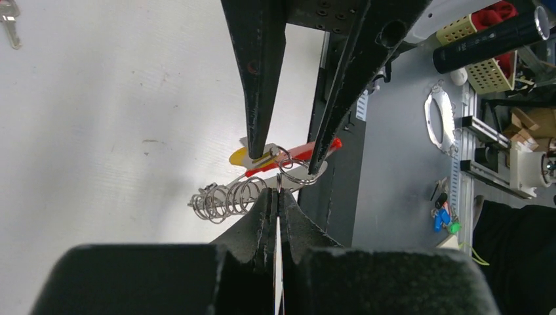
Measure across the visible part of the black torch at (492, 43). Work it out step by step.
Actual size ≈ 6.6 cm
Edges: (486, 29), (497, 55)
Size in the image = √((497 − 486)² + (55 − 29)²) = 28 px
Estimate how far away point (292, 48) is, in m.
0.480
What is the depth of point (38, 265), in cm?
28.2
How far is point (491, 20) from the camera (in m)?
0.717
